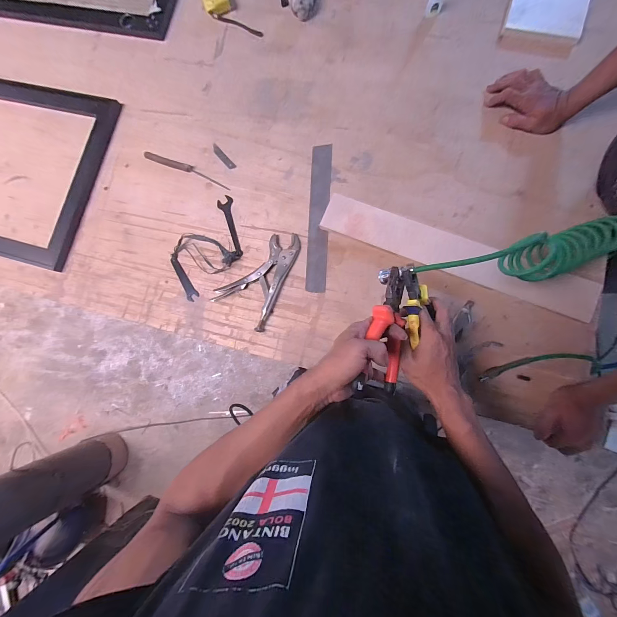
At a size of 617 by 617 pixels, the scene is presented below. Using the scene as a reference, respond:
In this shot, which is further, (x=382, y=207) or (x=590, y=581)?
(x=590, y=581)

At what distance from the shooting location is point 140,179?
700mm

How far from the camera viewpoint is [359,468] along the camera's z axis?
0.961 ft

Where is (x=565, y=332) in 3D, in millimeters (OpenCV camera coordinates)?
(491, 46, 546)

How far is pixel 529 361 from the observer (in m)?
0.56

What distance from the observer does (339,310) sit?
614 millimetres

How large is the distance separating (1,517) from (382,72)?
178.4 cm

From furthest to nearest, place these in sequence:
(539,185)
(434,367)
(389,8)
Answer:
(389,8), (539,185), (434,367)

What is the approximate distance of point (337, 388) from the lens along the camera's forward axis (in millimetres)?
362

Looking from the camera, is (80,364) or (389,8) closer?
(389,8)

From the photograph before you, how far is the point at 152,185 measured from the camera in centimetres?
69.7

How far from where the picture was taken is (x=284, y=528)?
0.21 meters

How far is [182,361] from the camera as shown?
4.726 feet

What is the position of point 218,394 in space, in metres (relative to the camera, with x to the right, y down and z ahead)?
(-0.445, 0.426, 1.414)

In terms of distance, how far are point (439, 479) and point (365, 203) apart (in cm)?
51.9

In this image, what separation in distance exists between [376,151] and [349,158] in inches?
2.43

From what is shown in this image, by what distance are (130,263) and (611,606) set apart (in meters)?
2.07

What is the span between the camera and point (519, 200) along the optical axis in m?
0.60

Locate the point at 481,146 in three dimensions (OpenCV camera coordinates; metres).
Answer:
(0.379, -0.353, 0.625)

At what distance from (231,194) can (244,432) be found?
1.768 feet

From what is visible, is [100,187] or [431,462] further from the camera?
[100,187]

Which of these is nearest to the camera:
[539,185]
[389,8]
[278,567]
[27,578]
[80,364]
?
[278,567]

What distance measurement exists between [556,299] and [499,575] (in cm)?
49.3
